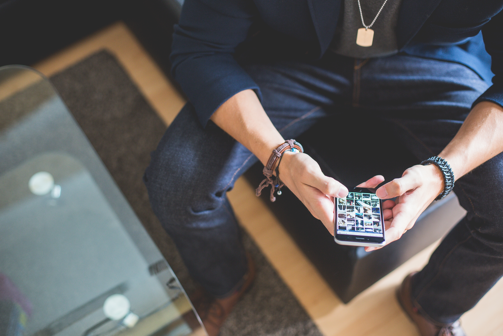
Input: Whats the length of the braided cord bracelet at pixel (271, 164)
Output: ~9.6 centimeters
Input: Quick one: is the smartphone at pixel (359, 218) under 2.8 centimeters wide? (yes/no)
Output: No
Input: Checking: how far is the smartphone at pixel (359, 218) from my camera right now?
Output: ~75.1 centimeters
